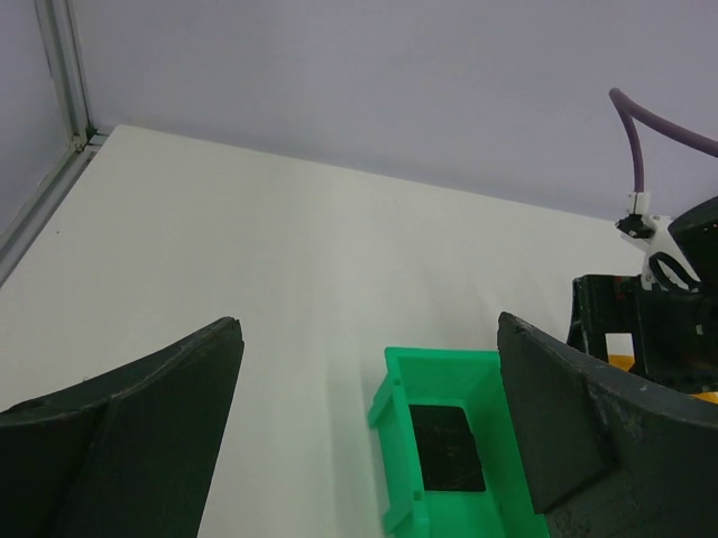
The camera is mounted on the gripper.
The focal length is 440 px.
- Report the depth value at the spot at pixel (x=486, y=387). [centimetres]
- Somewhere near 42.0 centimetres.
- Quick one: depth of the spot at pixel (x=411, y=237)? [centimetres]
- It's roughly 64.0 centimetres from the lens.
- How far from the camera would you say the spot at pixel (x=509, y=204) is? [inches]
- Roughly 30.8 inches from the viewpoint.
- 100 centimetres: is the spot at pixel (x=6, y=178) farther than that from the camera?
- No
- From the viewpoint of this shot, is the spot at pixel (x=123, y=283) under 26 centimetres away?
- No
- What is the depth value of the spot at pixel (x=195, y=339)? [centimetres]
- 11.7 centimetres, roughly.
